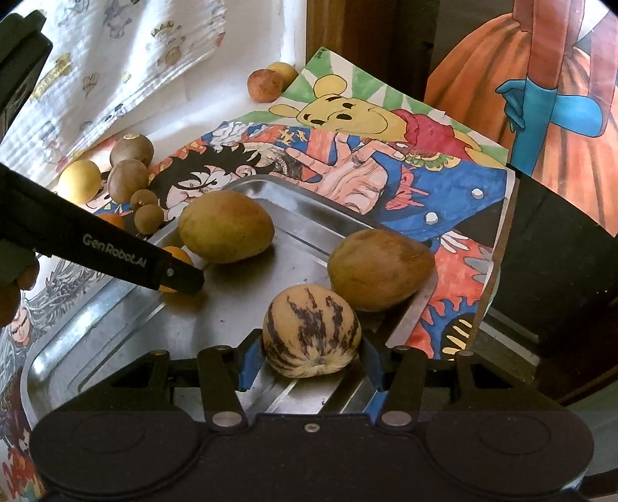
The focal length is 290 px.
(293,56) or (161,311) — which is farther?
(293,56)

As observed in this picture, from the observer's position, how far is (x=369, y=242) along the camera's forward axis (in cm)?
16.5

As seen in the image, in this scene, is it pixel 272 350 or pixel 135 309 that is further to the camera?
pixel 135 309

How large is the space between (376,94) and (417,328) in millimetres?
408

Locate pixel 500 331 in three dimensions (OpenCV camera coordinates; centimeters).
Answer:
(64.2, 21.9, 81.7)

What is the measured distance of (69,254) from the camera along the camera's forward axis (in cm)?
7.3

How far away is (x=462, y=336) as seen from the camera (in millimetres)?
177

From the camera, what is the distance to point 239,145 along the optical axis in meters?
0.328

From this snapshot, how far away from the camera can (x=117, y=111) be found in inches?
11.04

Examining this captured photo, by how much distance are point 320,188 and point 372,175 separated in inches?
1.98

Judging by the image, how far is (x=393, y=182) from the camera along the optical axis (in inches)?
9.78

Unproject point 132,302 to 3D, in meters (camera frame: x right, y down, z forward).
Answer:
(-0.135, 0.027, 0.188)

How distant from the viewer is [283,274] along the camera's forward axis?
20.9 centimetres

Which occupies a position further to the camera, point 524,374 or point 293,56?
point 524,374

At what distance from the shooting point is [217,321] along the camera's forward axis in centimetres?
18.3

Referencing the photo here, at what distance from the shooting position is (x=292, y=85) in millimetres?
426

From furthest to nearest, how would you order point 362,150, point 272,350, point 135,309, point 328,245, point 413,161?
point 362,150 > point 413,161 > point 328,245 > point 135,309 > point 272,350

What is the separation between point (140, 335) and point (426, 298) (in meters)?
0.197

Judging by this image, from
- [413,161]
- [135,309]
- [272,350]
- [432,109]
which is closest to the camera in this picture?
[272,350]

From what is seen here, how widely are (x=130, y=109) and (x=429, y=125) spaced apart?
0.434 metres

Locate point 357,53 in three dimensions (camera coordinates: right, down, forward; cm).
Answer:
(8.5, -39.9, 42.8)

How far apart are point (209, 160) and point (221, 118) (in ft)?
0.438

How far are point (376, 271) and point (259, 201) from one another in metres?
0.145
